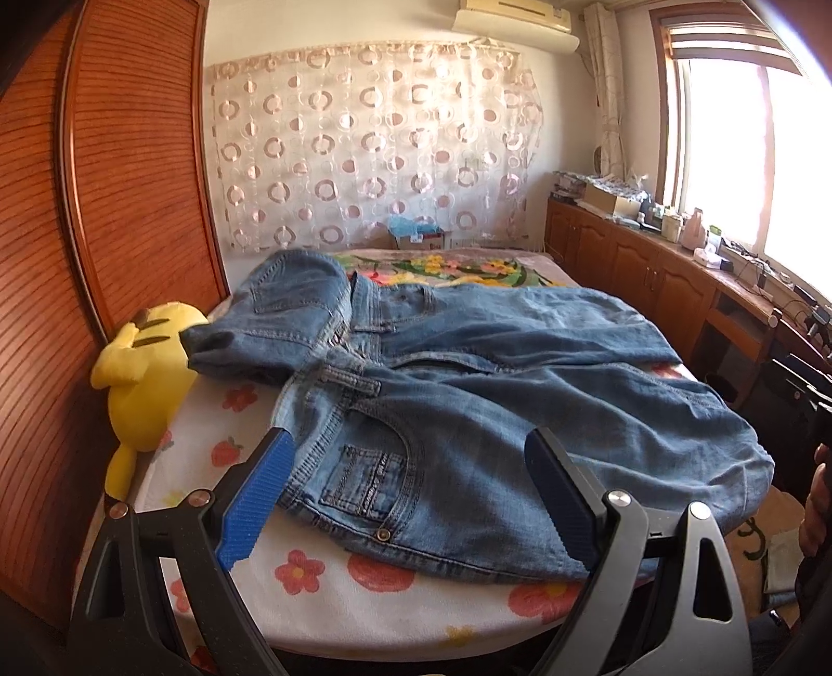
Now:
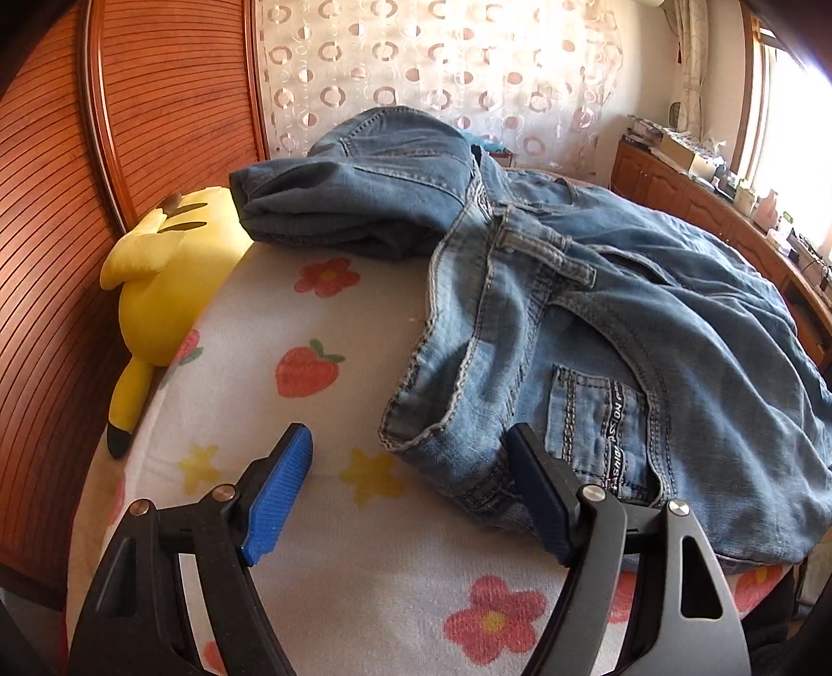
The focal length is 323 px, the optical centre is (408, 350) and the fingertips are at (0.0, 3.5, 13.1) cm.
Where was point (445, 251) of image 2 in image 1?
[293, 384]
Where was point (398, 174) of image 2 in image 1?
[270, 334]
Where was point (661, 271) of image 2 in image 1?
[472, 361]
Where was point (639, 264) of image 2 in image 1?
[448, 361]
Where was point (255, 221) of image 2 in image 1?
[196, 366]
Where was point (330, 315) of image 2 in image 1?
[239, 422]
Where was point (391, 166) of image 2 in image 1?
[267, 327]
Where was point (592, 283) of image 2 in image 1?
[376, 392]
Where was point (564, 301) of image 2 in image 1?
[357, 406]
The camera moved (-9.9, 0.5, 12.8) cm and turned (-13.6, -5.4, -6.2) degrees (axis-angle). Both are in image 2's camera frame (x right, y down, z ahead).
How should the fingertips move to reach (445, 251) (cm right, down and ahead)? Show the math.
Match in image 1: (293, 384)
Lens distortion: too large to triangulate
Depth by eye: about 15.9 cm
Right of the camera = (x - centre x) * depth / focal length = (445 - 408) * 15.9 / 323 = 1.8 cm
Down from the camera = (y - centre y) * depth / focal length = (251 - 350) * 15.9 / 323 = -4.9 cm
From the fingertips = (right, down, depth) - fingertips = (1.8, -4.9, 15.9) - (0.0, 3.5, 13.1) = (1.8, -8.4, 2.8) cm
Would closing now pinch that exact spot? no
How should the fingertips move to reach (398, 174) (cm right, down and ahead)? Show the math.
Match in image 1: (270, 334)
Lens distortion: too large to triangulate
Depth by eye: about 17.9 cm
Right of the camera: about -0.6 cm
Down from the camera: about -10.9 cm
From the fingertips = (right, down, depth) - fingertips = (-0.6, -10.9, 17.9) - (0.0, 3.5, 13.1) = (-0.6, -14.4, 4.8) cm
Would closing now pinch that exact spot? no
